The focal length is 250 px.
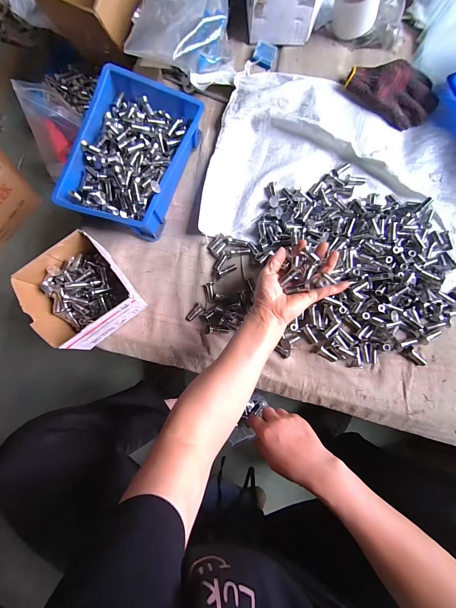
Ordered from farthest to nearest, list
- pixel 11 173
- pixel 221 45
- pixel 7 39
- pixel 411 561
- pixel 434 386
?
pixel 7 39
pixel 11 173
pixel 221 45
pixel 434 386
pixel 411 561

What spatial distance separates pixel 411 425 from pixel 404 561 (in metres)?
0.210

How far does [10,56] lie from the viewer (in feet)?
3.301

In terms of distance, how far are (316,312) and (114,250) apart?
390 millimetres

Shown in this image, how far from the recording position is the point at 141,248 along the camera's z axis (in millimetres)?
483

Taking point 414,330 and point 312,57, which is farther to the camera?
point 312,57

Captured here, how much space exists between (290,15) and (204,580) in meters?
0.846

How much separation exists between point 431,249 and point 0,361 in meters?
1.124

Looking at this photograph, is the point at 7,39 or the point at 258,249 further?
the point at 7,39

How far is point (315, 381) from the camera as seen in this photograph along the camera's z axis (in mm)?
418

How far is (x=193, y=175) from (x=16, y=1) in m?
1.211

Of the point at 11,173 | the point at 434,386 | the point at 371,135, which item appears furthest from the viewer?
the point at 11,173

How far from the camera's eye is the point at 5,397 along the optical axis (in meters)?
0.756

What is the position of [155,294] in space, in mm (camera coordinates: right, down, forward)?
(-132, -18, 463)

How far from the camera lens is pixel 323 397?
0.421m

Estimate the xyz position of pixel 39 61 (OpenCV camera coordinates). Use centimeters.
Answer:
(-73.0, -93.9, 97.9)

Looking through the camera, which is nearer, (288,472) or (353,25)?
(288,472)

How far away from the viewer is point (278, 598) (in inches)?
7.42

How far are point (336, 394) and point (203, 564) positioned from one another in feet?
0.990

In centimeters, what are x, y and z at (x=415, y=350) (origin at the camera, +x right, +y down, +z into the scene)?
(31.3, 7.8, 42.1)

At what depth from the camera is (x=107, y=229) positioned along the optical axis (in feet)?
1.605

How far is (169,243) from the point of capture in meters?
0.476

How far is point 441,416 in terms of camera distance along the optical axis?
1.310ft
